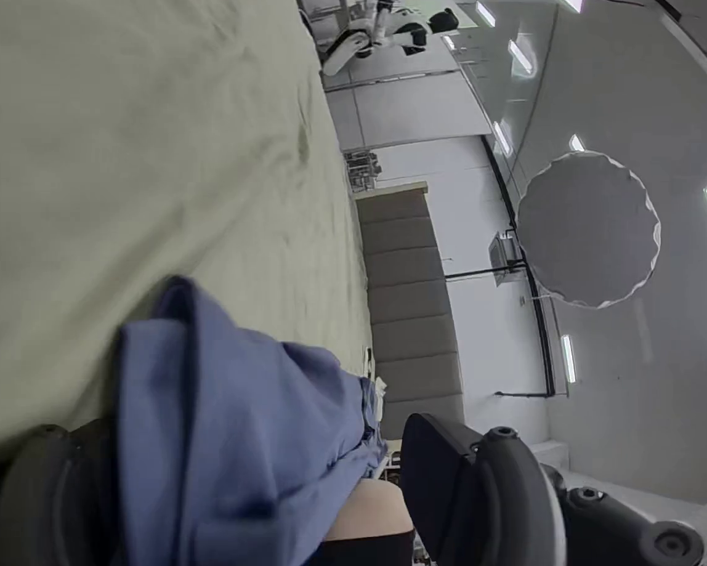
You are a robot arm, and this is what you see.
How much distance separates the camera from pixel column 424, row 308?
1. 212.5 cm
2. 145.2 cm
2.
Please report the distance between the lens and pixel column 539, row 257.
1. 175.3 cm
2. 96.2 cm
1.
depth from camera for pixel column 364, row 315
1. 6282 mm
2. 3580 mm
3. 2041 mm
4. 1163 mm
4.
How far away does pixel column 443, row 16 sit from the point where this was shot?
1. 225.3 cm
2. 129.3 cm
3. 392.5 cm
1.
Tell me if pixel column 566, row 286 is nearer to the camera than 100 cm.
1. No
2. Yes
1.
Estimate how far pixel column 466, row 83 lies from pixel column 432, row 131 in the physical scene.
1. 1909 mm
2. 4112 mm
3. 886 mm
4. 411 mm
3.
